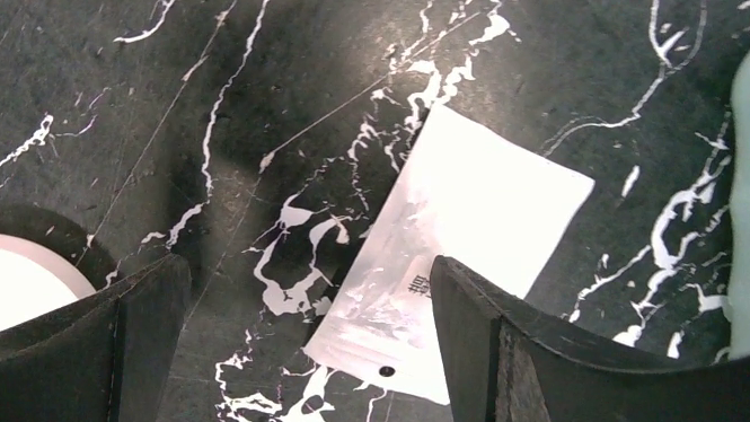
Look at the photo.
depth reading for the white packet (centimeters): 16
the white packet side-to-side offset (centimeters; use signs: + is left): -6
